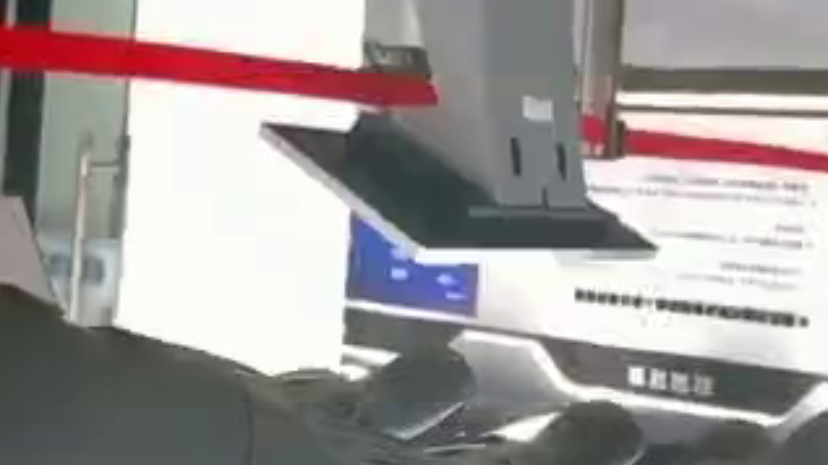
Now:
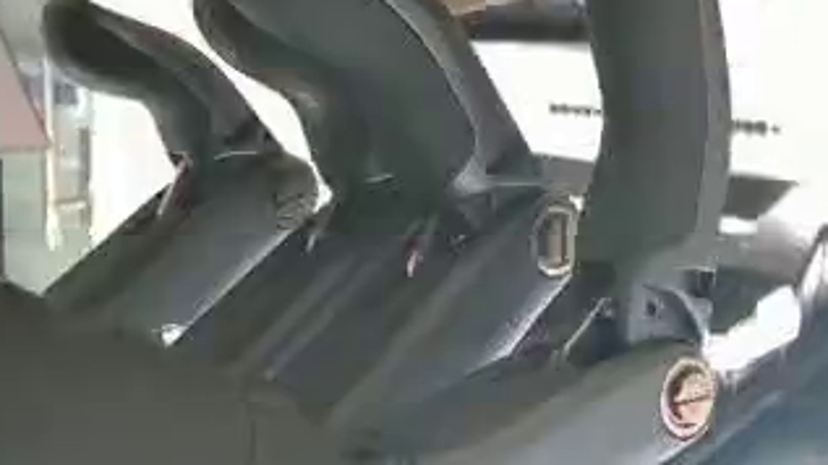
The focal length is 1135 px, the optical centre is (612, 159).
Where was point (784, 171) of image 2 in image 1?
[813, 364]
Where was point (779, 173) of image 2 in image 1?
[808, 367]
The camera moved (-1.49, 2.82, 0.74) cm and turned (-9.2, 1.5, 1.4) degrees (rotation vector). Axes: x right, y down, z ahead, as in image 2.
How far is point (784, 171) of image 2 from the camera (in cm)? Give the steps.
Match in image 1: (813, 364)
Lens distortion: small
Corrected for the turn = (813, 364) rotated by (9.2, -1.5, -1.4) degrees = (782, 175)
Disparity in y = 175 - 171 = 4 px, too small to triangulate
Estimated depth ≈ 695.5 cm
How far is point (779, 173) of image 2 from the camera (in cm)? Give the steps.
Match in image 1: (808, 367)
Lens distortion: small
Corrected for the turn = (808, 367) rotated by (9.2, -1.5, -1.4) degrees = (777, 178)
Disparity in y = 178 - 173 = 5 px, too small to triangulate
Estimated depth ≈ 696.6 cm
